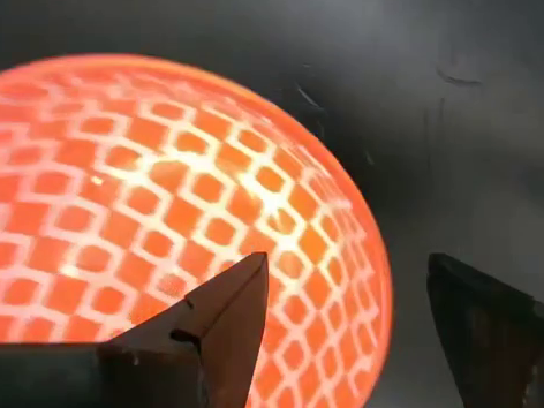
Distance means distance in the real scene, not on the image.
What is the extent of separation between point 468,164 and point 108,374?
0.15 metres

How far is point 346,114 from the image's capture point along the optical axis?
5.75 inches

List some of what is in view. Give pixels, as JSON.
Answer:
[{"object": "patterned bowl", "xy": [157, 216]}]

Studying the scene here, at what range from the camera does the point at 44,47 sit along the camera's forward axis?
0.15 meters

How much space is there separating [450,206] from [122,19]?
0.486ft

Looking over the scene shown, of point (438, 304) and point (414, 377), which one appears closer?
point (438, 304)

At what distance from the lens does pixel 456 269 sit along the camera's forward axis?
0.289 ft

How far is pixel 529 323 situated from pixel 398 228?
0.10 meters

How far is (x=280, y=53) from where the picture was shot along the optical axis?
143 mm

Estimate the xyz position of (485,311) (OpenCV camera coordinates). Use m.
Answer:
(0.043, 0.022, 0.072)

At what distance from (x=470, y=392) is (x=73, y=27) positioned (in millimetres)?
176

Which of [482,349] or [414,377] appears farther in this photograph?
[414,377]

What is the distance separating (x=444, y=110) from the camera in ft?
0.46

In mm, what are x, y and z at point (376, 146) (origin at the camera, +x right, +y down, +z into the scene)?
(42, -23, 148)

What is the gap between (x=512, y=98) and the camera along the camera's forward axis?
13.8 centimetres

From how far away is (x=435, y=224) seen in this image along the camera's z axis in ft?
0.50

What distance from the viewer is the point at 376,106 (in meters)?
0.14
